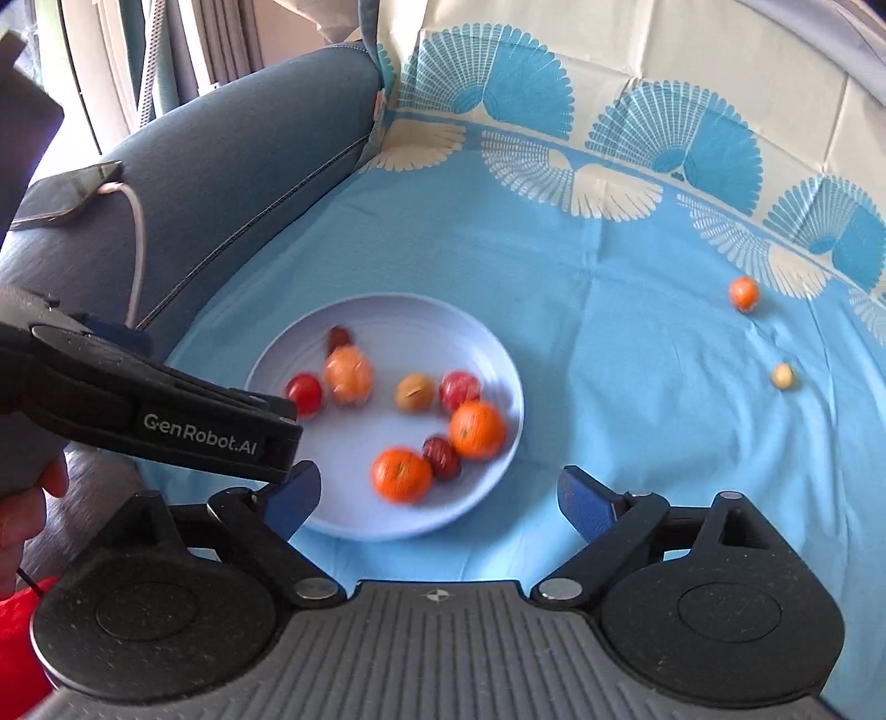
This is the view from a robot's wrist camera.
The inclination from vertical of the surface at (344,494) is 83°.
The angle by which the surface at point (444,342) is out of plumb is 71°.
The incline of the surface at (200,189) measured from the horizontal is 70°.
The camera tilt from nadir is 38°.
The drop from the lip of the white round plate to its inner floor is 20 mm.
